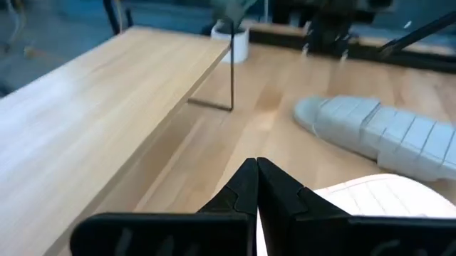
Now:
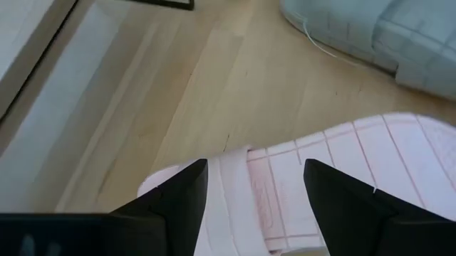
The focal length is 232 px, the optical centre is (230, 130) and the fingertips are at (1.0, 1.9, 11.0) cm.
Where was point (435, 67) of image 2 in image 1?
[399, 154]
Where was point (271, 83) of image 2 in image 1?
[293, 161]
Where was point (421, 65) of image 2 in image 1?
[391, 153]
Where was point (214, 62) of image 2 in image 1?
[250, 146]
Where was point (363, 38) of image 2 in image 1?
[353, 135]
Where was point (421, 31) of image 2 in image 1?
[387, 132]
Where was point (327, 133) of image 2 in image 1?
[347, 184]
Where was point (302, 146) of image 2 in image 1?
[332, 191]
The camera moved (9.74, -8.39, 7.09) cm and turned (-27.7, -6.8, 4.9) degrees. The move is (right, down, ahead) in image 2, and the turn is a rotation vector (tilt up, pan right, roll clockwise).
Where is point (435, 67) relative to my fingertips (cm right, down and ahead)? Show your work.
In image 1: (399, 154)
Lens distortion: small
With the camera's turn undone = (399, 154) rotated by (27.7, 6.8, -4.9) degrees = (461, 13)
Disparity in y = 13 − 67 = -54 px
Pixels from centre = 13 − 130 = -117 px
Depth = (focal length × move down − pixels from centre × move ahead) / disparity = (232 × (-8.39) − (-117) × 7.09) / (-54) = (-1946.48 − (-829.53)) / (-54) = -1116.95 / (-54) = 20.7 cm
Right of the camera ≈ 18.6 cm
Down from the camera ≈ -5.7 cm
From the fingertips = (right, down, depth) − fingertips = (18.6, -5.7, 20.7) − (1.0, 1.9, 11.0) = (17.6, -7.6, 9.7) cm
Would the fingertips close on that exact spot? no
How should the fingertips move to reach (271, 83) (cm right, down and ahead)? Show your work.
In image 1: (293, 161)
Lens distortion: small
With the camera's turn undone = (293, 161) rotated by (27.7, 6.8, -4.9) degrees = (327, 36)
Disparity in x = 327 − 271 = 56 px
Pixels from centre = 327 − 230 = 97 px
Depth = (focal length × move right − pixels from centre × move ahead) / disparity = (232 × 9.74 − 97 × 7.09) / 56 = (2259.68 − 687.73) / 56 = 1571.95 / 56 = 28.1 cm
Right of the camera ≈ 5.1 cm
Down from the camera ≈ -5.7 cm
From the fingertips = (right, down, depth) − fingertips = (5.1, -5.7, 28.1) − (1.0, 1.9, 11.0) = (4.1, -7.6, 17.1) cm
Would the fingertips close on that exact spot? no
